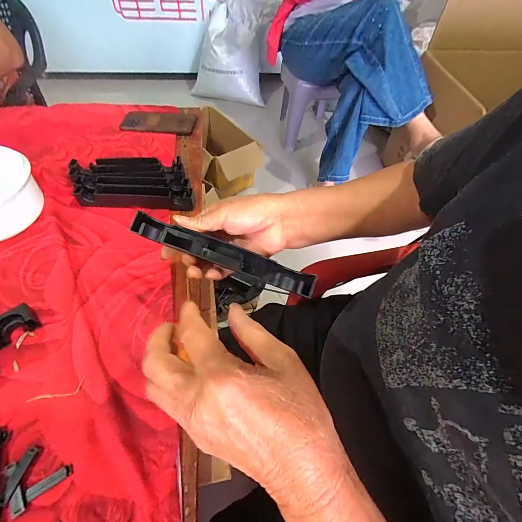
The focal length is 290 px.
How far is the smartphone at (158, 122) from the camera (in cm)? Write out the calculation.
Edges: (121, 123), (196, 124)
Real size across the view: about 17.1 cm
Size in the image = sqrt((196 - 121)^2 + (124 - 123)^2) = 75 px
Depth = focal length * real size / size in the image = 290 * 17.1 / 75 = 66.1 cm
